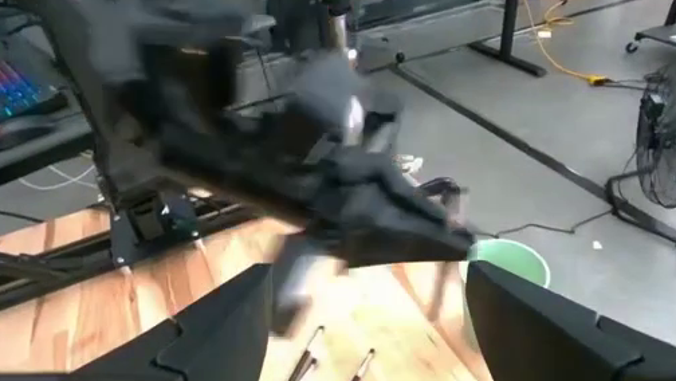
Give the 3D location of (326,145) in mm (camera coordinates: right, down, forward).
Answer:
(-6, -24, 236)

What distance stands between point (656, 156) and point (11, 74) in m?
2.101

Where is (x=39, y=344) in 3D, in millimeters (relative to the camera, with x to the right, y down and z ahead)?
(-365, 188, 521)

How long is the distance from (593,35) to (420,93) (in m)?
1.567

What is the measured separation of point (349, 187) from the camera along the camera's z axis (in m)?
0.243

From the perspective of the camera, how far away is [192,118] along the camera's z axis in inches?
9.62

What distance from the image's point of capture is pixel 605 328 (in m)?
0.070

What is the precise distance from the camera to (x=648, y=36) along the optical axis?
2.997 meters

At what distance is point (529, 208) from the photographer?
188.3 cm

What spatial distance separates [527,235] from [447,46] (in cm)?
219.7

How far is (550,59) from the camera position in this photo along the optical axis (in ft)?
10.043

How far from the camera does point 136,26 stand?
21.5cm

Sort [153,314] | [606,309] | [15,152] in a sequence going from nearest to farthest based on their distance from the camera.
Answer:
1. [153,314]
2. [15,152]
3. [606,309]

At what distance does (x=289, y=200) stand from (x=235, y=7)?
10.7cm

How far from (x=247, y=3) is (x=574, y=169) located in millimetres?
2173

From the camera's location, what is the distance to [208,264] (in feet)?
1.989

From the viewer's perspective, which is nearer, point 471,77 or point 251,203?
point 251,203

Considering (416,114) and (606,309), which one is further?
(416,114)

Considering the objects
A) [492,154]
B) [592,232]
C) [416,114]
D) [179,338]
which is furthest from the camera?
[416,114]

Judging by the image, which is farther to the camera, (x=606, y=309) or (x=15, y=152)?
(x=606, y=309)

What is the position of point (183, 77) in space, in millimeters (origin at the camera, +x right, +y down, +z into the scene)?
(-80, -59, 226)

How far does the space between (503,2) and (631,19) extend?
1147mm

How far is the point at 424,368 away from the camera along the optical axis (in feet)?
1.480
